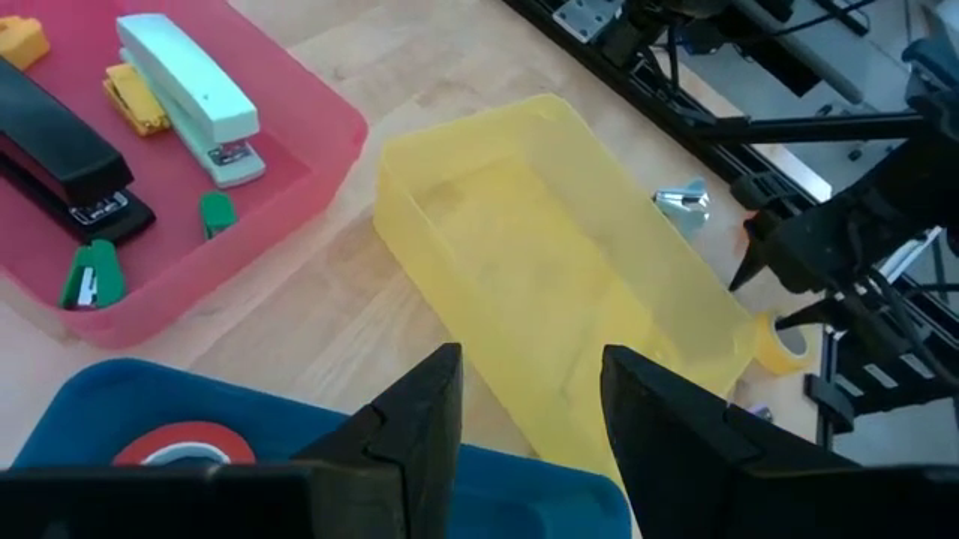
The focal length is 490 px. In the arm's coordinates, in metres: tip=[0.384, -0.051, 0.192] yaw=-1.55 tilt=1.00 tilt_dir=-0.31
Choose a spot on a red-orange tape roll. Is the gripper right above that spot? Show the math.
Red-orange tape roll: at (186, 446)
Going straight down, the gripper lands at: (338, 490)
Offset right in the picture ≈ -0.075 m
Offset up in the picture ≈ 0.010 m
Picture right, in the arm's axes = (cos(yaw), sin(yaw)) = (cos(-1.55), sin(-1.55)) = (0.021, -1.000)
Picture up, in the arm's axes = (-sin(yaw), cos(yaw)) = (1.000, 0.021)
Move = offset right · picture right + offset up · picture up = -0.075 · (0.021, -1.000) + 0.010 · (1.000, 0.021) = (0.008, 0.075) m
Target = tip + move = (0.384, -0.051) + (0.008, 0.075) = (0.392, 0.024) m
Length of the move = √(0.008² + 0.075²) = 0.075 m
Lined up (within 0.02 m)? 0.075 ≥ 0.02, so no
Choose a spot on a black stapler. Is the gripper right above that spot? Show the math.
Black stapler: at (63, 157)
Going straight down, the gripper lands at: (338, 490)
Offset right in the picture ≈ -0.161 m
Offset up in the picture ≈ 0.127 m
Picture right, in the arm's axes = (cos(yaw), sin(yaw)) = (cos(-1.55), sin(-1.55)) = (0.021, -1.000)
Picture up, in the arm's axes = (-sin(yaw), cos(yaw)) = (1.000, 0.021)
Move = offset right · picture right + offset up · picture up = -0.161 · (0.021, -1.000) + 0.127 · (1.000, 0.021) = (0.124, 0.164) m
Target = tip + move = (0.384, -0.051) + (0.124, 0.164) = (0.508, 0.113) m
Length of the move = √(0.124² + 0.164²) = 0.206 m
Lined up (within 0.02 m)? 0.206 ≥ 0.02, so no
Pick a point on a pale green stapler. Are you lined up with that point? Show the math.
Pale green stapler: at (188, 93)
Going straight down, the gripper lands at: (338, 490)
Offset right in the picture ≈ -0.129 m
Offset up in the picture ≈ 0.197 m
Picture right, in the arm's axes = (cos(yaw), sin(yaw)) = (cos(-1.55), sin(-1.55)) = (0.021, -1.000)
Picture up, in the arm's axes = (-sin(yaw), cos(yaw)) = (1.000, 0.021)
Move = offset right · picture right + offset up · picture up = -0.129 · (0.021, -1.000) + 0.197 · (1.000, 0.021) = (0.194, 0.133) m
Target = tip + move = (0.384, -0.051) + (0.194, 0.133) = (0.578, 0.082) m
Length of the move = √(0.194² + 0.133²) = 0.235 m
Lined up (within 0.02 m)? 0.235 ≥ 0.02, so no
